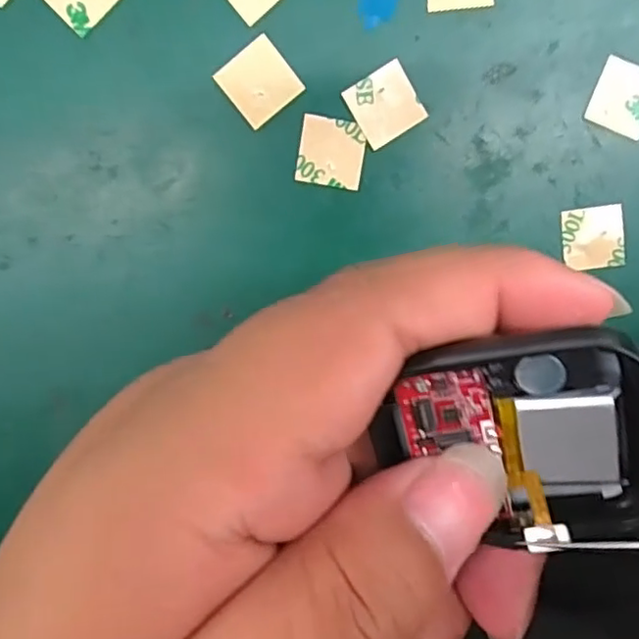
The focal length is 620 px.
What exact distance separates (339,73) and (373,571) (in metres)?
0.107

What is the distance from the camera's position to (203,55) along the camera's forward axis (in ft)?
0.463

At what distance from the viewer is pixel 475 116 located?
0.147 meters

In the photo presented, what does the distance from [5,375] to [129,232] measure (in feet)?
0.153

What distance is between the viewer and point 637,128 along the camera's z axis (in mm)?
149

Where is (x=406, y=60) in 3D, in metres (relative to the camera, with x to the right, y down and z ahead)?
(0.020, -0.060, 0.143)

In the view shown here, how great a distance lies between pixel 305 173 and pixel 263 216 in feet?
0.046

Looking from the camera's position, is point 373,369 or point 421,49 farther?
point 421,49

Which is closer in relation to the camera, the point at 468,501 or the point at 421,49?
the point at 468,501

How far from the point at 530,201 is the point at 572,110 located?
23mm

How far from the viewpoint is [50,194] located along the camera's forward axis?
0.145 meters

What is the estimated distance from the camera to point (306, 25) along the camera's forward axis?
0.461 feet

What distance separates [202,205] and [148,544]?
0.088 m

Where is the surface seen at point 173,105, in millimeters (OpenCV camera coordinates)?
(-34, -50, 143)

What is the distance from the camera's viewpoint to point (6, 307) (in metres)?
0.149

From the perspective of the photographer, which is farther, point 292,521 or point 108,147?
point 108,147

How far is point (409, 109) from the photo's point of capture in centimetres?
14.5

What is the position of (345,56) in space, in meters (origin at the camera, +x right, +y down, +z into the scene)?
(0.006, -0.060, 0.142)

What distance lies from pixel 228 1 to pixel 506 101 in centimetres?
6.8

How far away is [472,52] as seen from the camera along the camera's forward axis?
0.473ft

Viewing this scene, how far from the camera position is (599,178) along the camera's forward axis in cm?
15.1
